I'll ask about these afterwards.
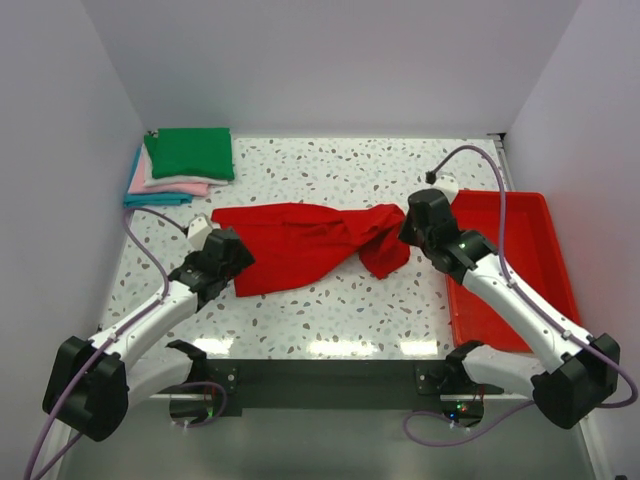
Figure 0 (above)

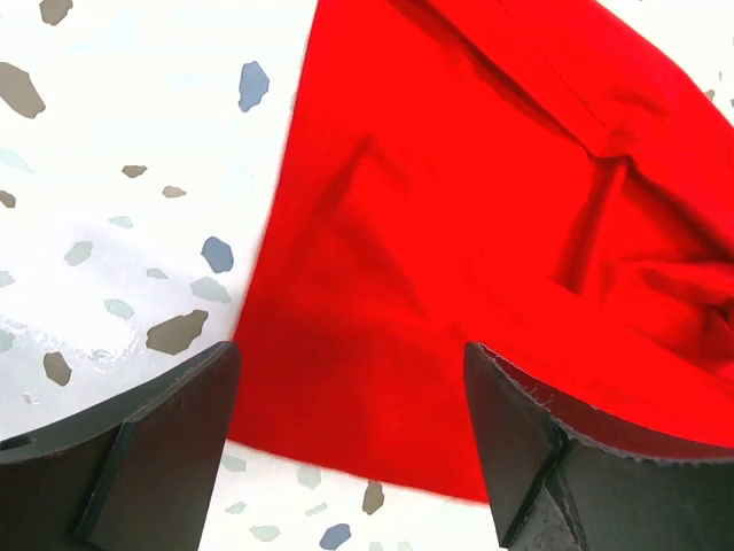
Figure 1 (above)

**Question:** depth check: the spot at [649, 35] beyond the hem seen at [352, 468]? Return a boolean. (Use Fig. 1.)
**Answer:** true

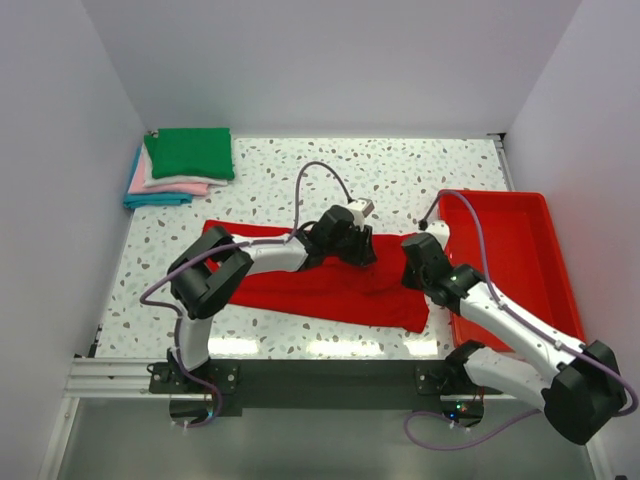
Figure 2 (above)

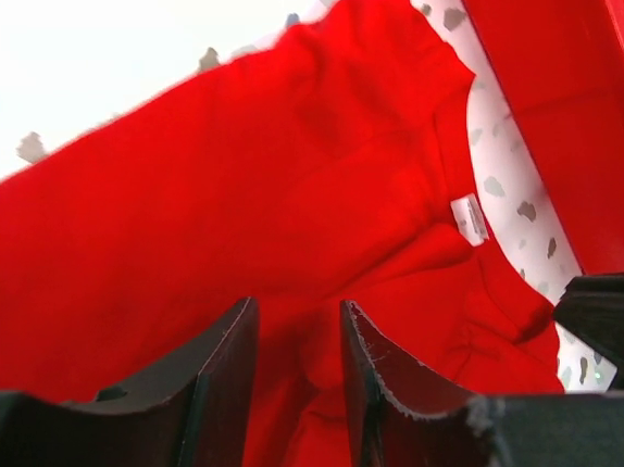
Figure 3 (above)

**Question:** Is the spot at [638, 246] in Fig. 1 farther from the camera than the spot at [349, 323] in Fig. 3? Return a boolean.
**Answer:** true

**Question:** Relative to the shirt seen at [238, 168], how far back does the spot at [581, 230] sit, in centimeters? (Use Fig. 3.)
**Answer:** 10.8 cm

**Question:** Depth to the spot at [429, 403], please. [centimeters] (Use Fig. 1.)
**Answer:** 21.9 cm

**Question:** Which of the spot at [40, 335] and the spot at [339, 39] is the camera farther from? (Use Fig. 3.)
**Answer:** the spot at [339, 39]

